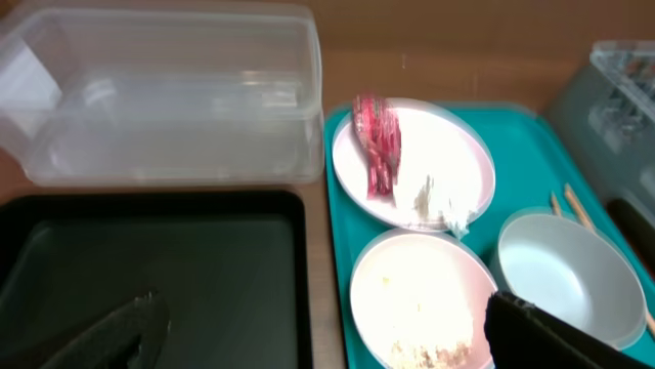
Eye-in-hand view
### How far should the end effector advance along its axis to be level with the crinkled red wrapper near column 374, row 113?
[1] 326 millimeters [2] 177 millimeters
[1]

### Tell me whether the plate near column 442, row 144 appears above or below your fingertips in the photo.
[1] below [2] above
[2]

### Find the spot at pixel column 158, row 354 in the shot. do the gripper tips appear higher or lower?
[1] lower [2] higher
[2]

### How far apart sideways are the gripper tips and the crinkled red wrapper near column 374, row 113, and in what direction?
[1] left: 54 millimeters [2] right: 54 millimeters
[2]

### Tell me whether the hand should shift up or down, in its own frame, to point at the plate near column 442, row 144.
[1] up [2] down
[2]

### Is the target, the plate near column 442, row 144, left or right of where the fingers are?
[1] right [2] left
[1]

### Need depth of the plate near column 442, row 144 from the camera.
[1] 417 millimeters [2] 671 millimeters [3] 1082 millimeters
[1]

